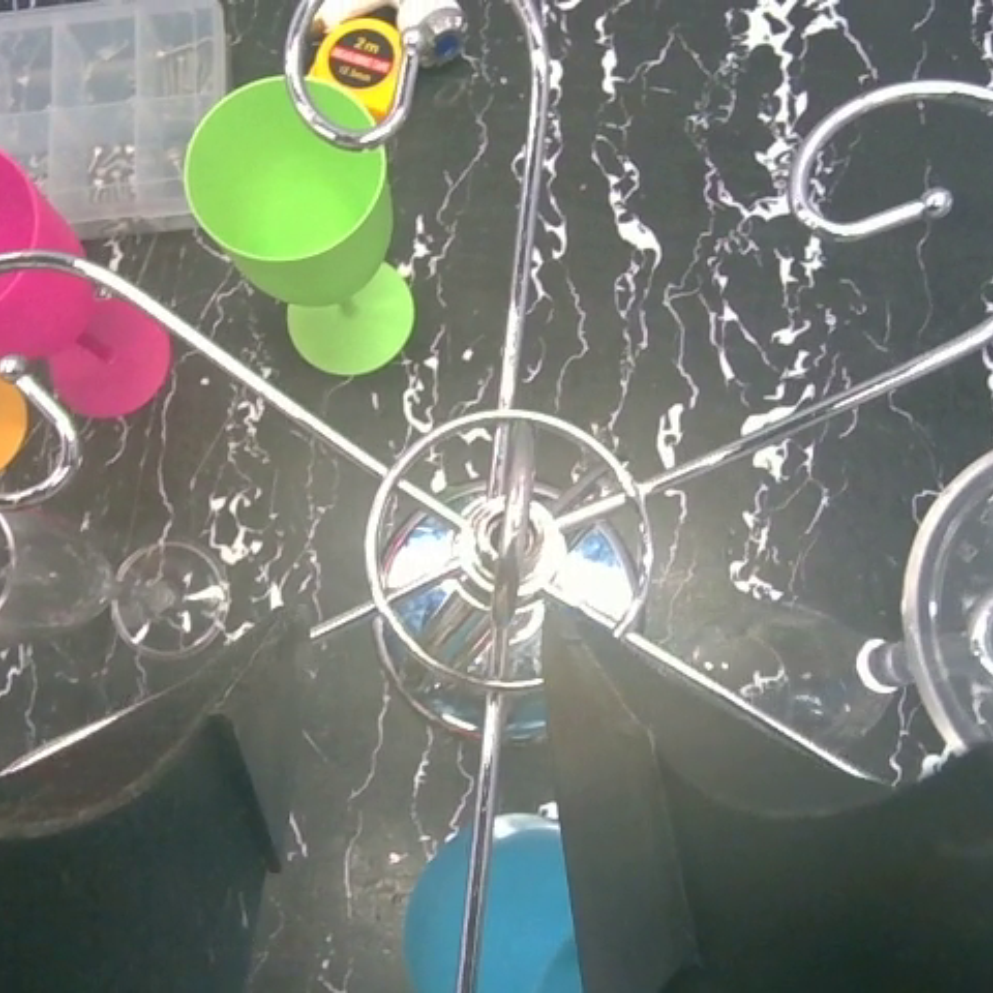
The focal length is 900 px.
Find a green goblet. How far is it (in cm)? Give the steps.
Pixel: (290, 197)
Edge pixels: (247, 275), (386, 168)
Apparent span = sqrt((386 - 247)**2 + (275 - 168)**2) = 175 px
Actual span ~ 7.4 cm
Depth = focal length * actual span / apparent span = 900 * 7.4 / 175 = 38.1 cm
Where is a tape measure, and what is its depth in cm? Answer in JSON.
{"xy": [358, 61], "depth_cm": 53.5}
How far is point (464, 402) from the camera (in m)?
0.52
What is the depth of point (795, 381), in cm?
50.4
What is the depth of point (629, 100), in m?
0.54
